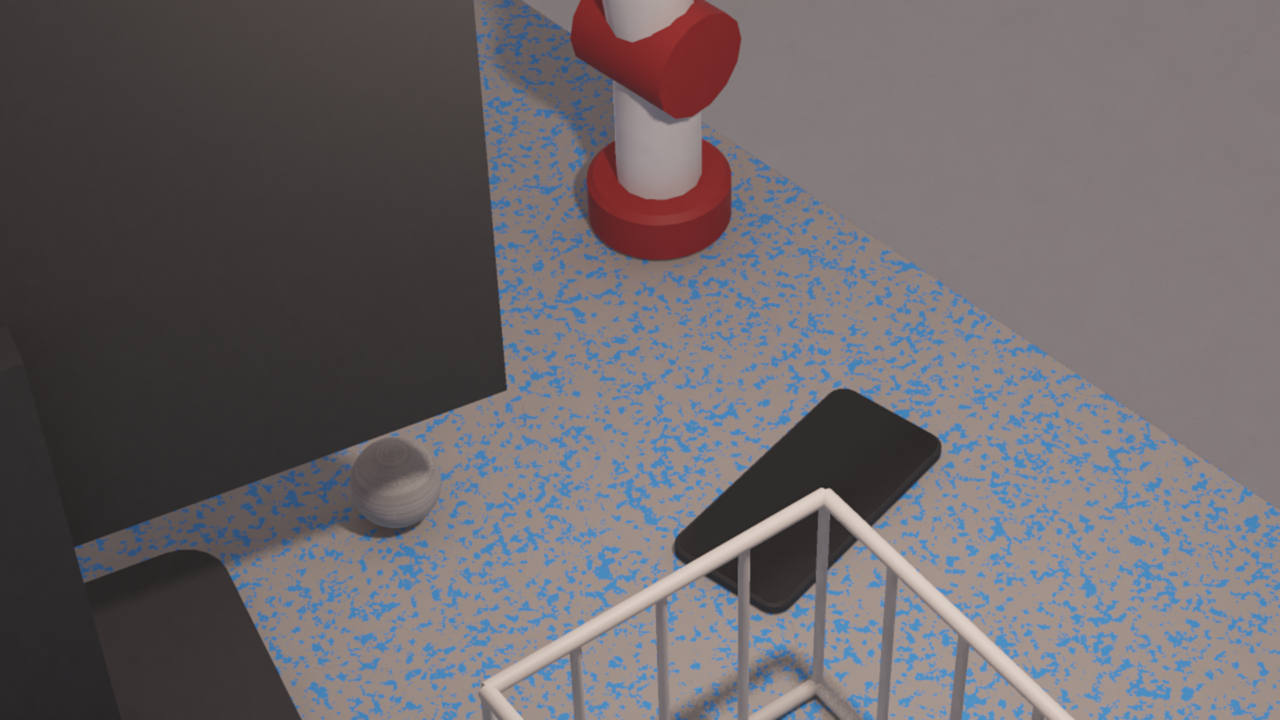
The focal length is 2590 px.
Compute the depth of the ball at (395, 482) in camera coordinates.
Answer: 4.4 feet
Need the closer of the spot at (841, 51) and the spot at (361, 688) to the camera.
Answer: the spot at (361, 688)
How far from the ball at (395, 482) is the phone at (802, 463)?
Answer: 0.7 feet
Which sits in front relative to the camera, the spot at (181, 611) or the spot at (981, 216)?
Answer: the spot at (181, 611)
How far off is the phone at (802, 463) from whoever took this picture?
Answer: 4.6 feet
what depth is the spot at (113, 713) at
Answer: 4.1 feet
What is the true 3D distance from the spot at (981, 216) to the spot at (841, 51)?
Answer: 1.0 feet
